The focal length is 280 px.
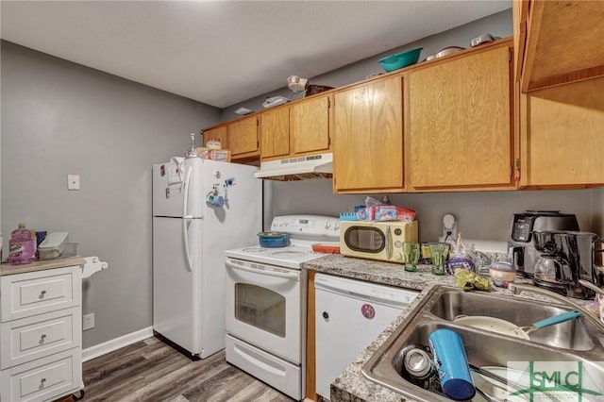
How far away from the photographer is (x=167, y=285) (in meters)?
2.41

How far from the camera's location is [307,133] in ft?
6.88

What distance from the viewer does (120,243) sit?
7.95ft

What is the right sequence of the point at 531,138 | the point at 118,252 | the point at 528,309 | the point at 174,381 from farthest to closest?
the point at 118,252, the point at 174,381, the point at 531,138, the point at 528,309

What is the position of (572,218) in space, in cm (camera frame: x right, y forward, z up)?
(129, 134, -8)

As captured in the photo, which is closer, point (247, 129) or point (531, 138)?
point (531, 138)

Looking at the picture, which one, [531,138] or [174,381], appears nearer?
[531,138]

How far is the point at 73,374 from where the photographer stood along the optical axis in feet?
5.73

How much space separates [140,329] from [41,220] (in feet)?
3.98

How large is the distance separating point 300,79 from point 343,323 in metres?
1.72

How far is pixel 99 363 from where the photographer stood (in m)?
2.16

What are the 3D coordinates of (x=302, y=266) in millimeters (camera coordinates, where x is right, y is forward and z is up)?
(3, 1733, -405)

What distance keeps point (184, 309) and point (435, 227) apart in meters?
1.99

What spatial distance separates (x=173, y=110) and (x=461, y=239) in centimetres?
274

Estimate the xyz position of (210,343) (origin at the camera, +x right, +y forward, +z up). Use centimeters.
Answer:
(-73, 226, -115)

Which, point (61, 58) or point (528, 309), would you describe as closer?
point (528, 309)

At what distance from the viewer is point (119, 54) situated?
2.04 metres

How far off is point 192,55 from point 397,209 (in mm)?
1830

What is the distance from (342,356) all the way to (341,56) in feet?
6.69

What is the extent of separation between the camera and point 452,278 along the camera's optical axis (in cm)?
136

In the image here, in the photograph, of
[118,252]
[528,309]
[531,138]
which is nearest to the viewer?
[528,309]

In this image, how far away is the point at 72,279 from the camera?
5.77 ft

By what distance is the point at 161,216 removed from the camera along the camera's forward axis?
2471 mm
